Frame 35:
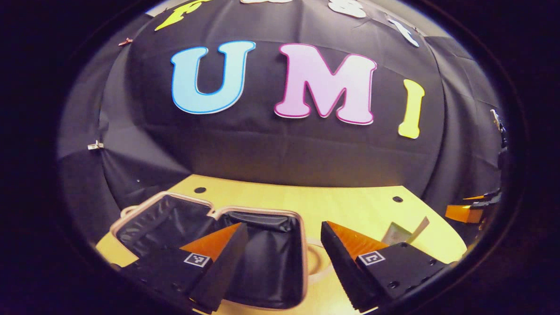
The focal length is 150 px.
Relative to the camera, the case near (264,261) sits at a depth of 10.2in.
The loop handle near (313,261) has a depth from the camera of 10.5in.
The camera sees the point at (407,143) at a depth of 19.8in.
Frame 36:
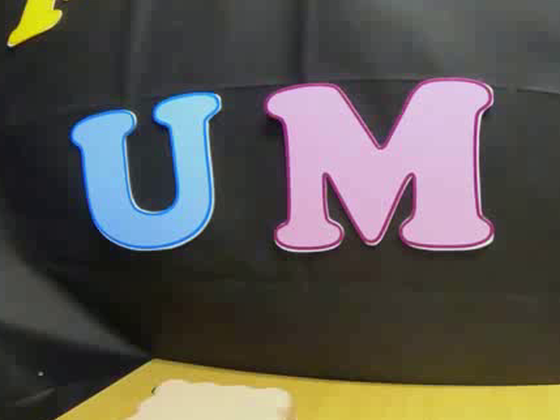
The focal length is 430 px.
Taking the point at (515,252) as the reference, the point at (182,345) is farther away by 12.0in.
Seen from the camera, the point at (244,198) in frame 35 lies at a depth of 20.8in.
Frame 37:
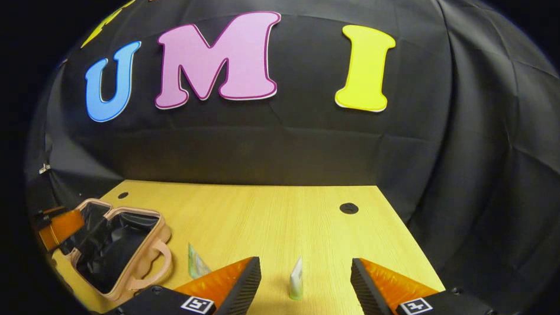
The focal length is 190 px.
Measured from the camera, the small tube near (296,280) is 8.3in away.
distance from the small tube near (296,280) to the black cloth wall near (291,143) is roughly 15.6in
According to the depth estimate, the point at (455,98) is 16.4in from the camera.
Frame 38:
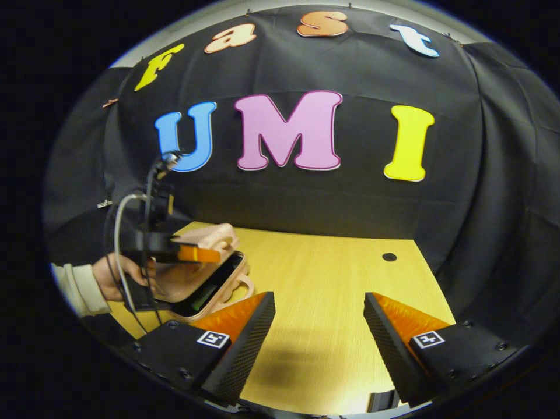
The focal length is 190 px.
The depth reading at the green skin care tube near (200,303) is 16.0in.
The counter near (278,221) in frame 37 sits 17.8in from the camera.
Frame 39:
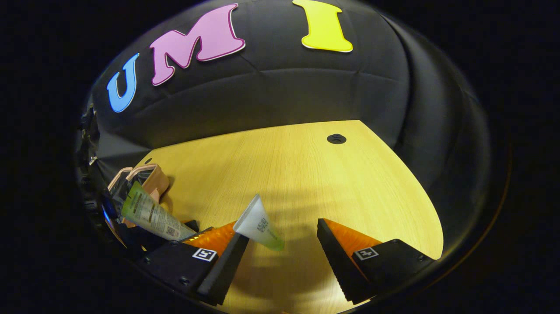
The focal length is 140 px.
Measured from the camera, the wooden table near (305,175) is 10.9in away.
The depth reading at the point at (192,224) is 7.5in.
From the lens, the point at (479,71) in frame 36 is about 22.3in away.
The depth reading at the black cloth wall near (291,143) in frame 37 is 21.0in.
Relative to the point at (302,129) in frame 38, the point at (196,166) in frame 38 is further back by 5.9in.
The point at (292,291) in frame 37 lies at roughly 9.0in from the camera.
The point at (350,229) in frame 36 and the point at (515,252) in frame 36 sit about 10.5in from each other.
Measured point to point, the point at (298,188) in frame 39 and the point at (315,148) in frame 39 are 5.5in apart.
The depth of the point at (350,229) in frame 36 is 25.8in.
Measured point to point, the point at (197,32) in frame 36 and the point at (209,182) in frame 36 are 12.3in apart.
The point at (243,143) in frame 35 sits 21.2in from the camera.
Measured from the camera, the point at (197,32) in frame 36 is 26.9in away.
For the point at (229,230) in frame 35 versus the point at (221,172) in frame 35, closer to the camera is the point at (229,230) in frame 35.
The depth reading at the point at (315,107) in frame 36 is 25.2in.
